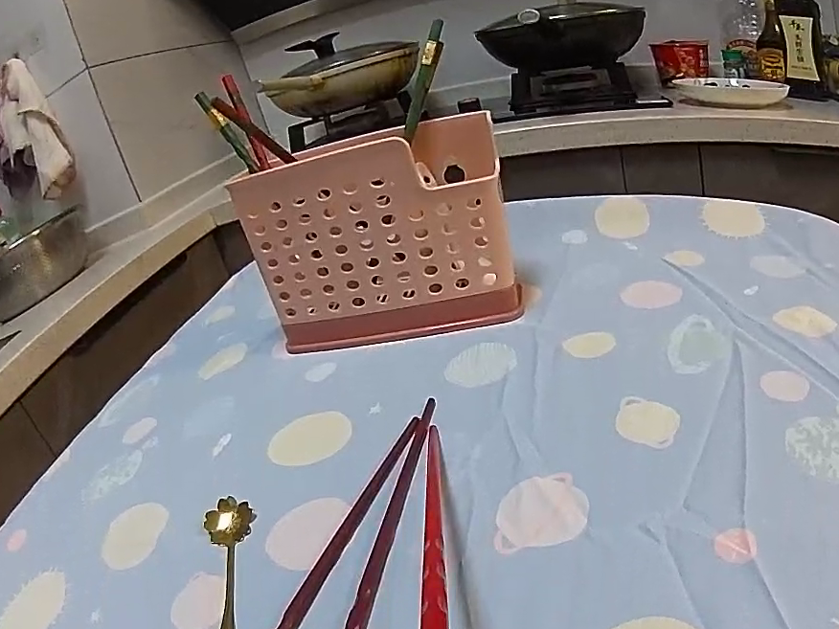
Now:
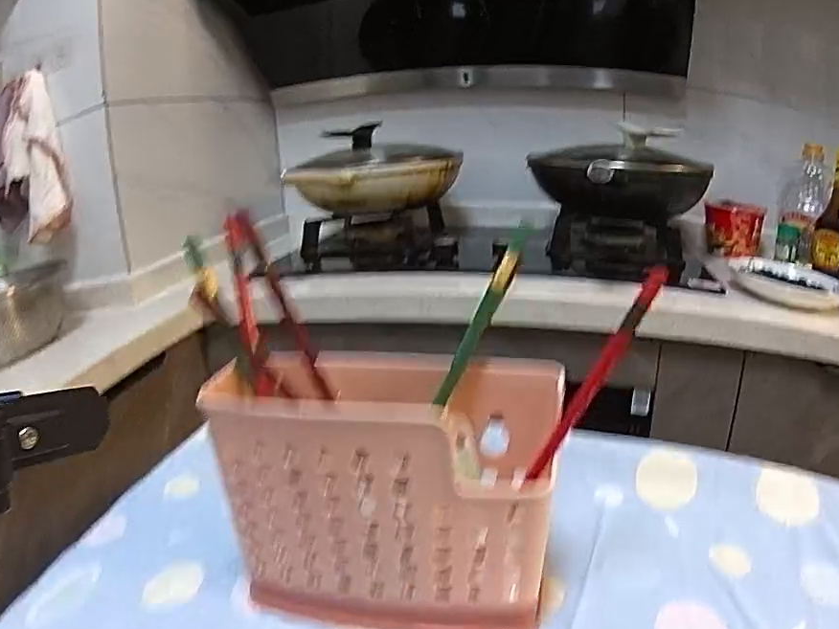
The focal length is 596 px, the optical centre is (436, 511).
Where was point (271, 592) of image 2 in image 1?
[303, 329]
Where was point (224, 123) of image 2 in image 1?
[196, 66]
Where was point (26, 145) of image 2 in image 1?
[21, 119]
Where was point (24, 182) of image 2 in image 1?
[26, 150]
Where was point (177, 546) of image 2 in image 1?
[224, 341]
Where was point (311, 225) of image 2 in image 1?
[295, 129]
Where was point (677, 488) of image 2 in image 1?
[633, 224]
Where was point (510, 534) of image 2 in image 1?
[474, 222]
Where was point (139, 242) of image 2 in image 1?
[143, 174]
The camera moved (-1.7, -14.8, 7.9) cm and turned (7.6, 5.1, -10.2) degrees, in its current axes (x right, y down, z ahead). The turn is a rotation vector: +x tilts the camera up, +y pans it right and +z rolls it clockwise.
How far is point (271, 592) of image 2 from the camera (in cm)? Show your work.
Same point in image 1: (303, 329)
Lens distortion: too large to triangulate
Estimated depth ≈ 36.1 cm
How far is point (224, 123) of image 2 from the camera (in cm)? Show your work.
Same point in image 1: (196, 66)
Lens distortion: too large to triangulate
Estimated depth ≈ 97.1 cm
